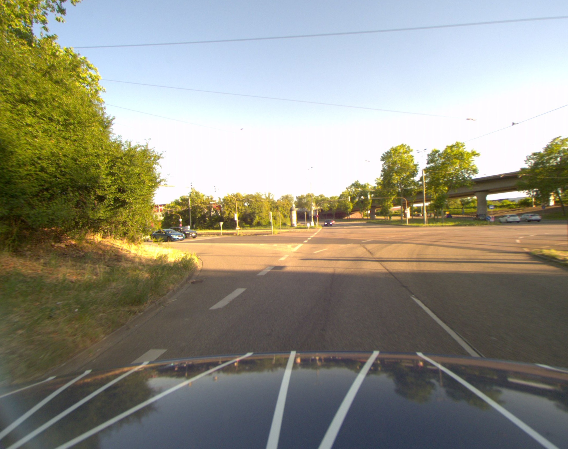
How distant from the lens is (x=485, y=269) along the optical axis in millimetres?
6775

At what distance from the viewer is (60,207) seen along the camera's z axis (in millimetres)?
6424

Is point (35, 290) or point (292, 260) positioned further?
point (292, 260)

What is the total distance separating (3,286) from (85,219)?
284 cm

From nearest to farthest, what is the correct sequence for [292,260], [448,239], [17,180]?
[17,180] < [292,260] < [448,239]

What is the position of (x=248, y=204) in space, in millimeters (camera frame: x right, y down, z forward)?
(-10844, -6125, 76777)

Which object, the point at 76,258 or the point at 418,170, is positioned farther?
the point at 418,170

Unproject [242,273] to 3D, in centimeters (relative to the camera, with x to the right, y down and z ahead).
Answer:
(-147, 175, 882)

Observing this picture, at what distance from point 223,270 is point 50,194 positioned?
5.38 metres

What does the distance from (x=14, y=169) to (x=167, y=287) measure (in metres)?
4.10

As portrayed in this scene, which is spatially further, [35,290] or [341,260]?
[341,260]

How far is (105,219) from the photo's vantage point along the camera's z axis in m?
9.12

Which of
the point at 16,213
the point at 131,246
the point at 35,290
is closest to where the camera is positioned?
the point at 35,290

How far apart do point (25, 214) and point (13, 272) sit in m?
1.45

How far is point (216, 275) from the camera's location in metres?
8.83

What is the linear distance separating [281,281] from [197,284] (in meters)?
2.71

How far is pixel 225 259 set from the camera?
12.6 meters

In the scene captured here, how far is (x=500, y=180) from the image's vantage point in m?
72.1

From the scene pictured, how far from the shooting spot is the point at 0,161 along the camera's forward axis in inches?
208

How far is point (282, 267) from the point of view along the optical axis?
938cm

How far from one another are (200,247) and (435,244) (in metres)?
16.6

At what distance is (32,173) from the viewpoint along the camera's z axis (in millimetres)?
5973

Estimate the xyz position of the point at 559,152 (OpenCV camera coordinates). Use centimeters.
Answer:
(5685, -1473, 4837)
